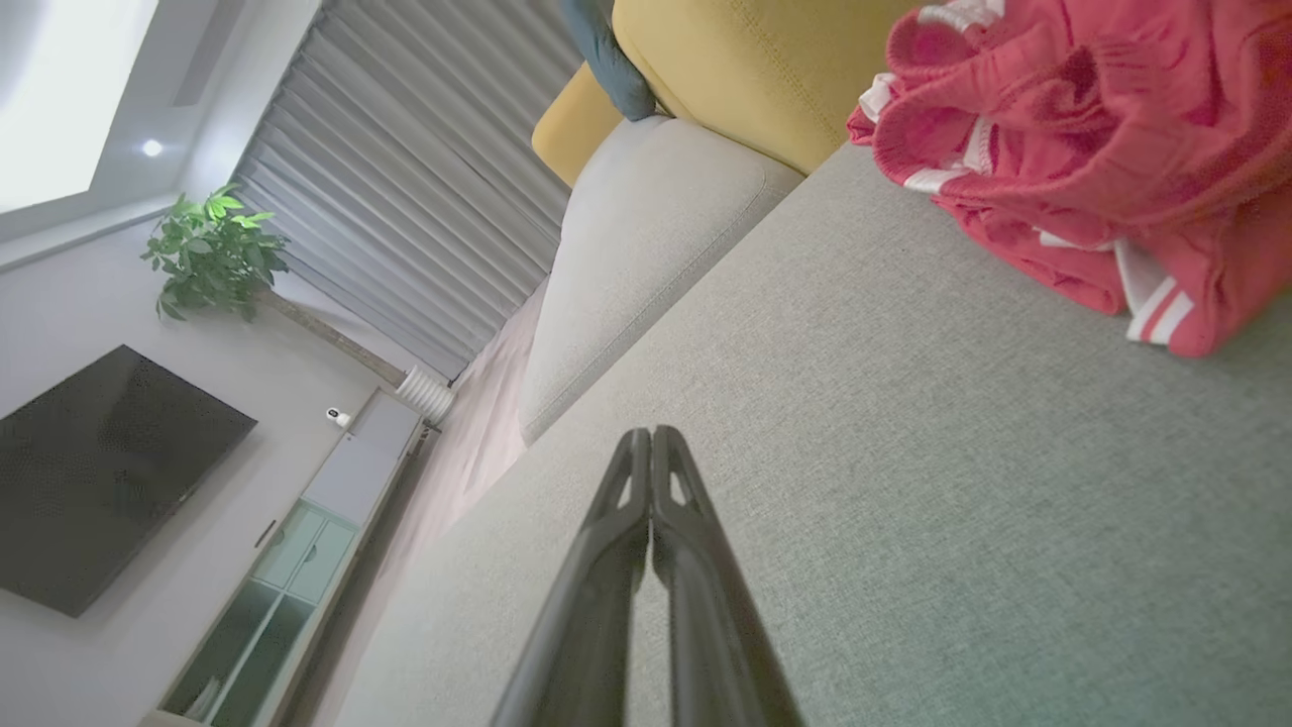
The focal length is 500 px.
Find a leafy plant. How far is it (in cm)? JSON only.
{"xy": [208, 253], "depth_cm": 280.0}
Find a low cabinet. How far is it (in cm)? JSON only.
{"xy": [293, 566], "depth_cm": 210.8}
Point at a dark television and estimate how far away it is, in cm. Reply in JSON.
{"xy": [101, 476], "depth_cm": 199.9}
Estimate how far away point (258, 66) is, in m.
3.029
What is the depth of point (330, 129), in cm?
328.9
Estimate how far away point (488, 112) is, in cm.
331.1
